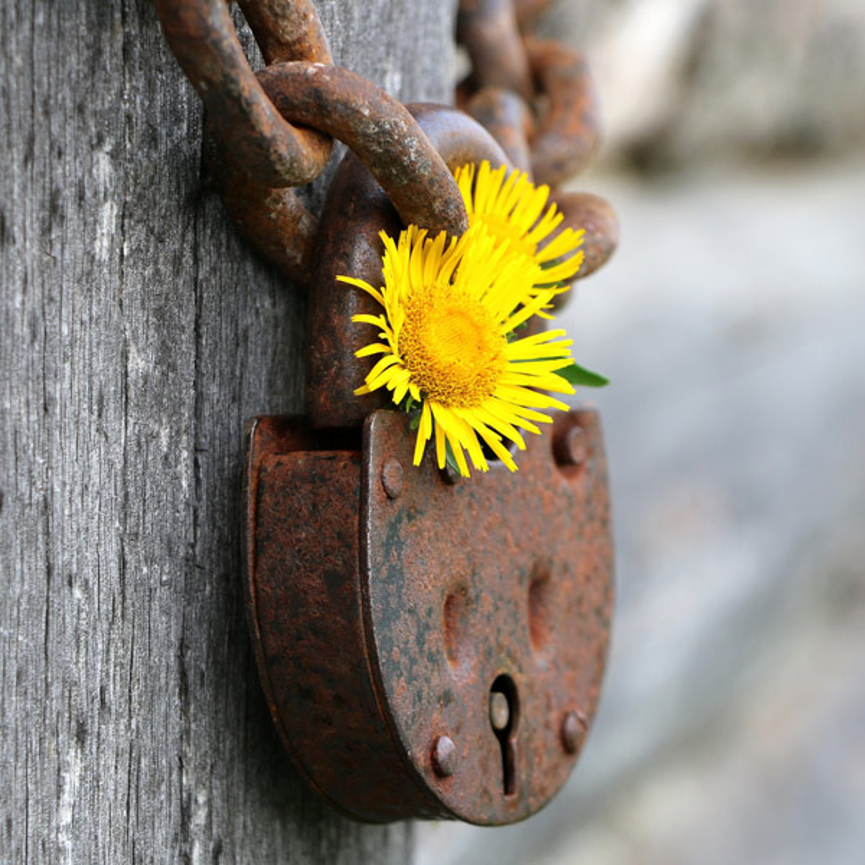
Question: Tell me the distance from the viewpoint to the rusty padlock seen at 418,574. (Unit: mm) A rough figure will do. Answer in a sentence.
Answer: The rusty padlock seen at 418,574 has a depth from the camera of 219 mm.

Question: What distance separates the flower center seen at 451,346 from the camera in mm? A rough figure will do. Answer in a sentence.
Answer: Looking through the camera, the flower center seen at 451,346 is about 215 mm away.

Question: What's the as-the-crow-flies distance from the rusty padlock seen at 418,574 to the yellow flower seen at 463,343 in mm? A rough figure will do. Answer in a sentence.
Answer: The 3D distance between the rusty padlock seen at 418,574 and the yellow flower seen at 463,343 comes to 32 mm.

Question: I'd like the distance from the camera to the padlock shackle seen at 364,263. (Unit: mm) A rough figure will do. Answer in a sentence.
Answer: In this image, the depth of the padlock shackle seen at 364,263 is roughly 215 mm.

